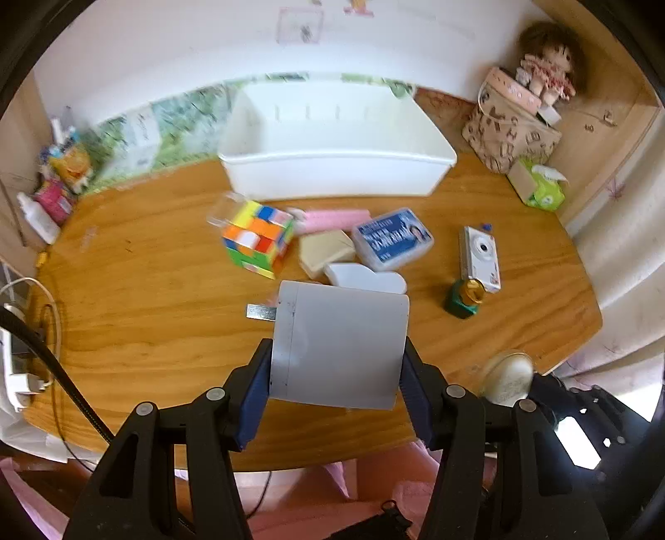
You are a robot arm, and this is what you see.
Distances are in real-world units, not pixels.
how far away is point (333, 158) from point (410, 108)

~9.9 in

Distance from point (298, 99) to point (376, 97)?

~6.0 in

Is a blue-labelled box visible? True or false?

true

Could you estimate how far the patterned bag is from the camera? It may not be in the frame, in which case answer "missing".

~14.5 in

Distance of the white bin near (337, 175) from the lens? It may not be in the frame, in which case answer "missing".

~11.9 in

